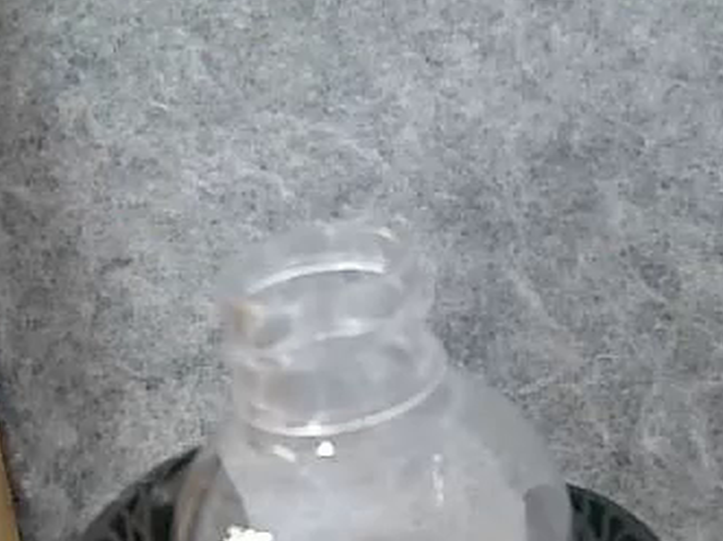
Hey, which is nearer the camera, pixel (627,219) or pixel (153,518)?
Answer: pixel (153,518)
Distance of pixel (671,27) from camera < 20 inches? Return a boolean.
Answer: true
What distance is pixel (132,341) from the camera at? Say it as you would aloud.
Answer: eight inches
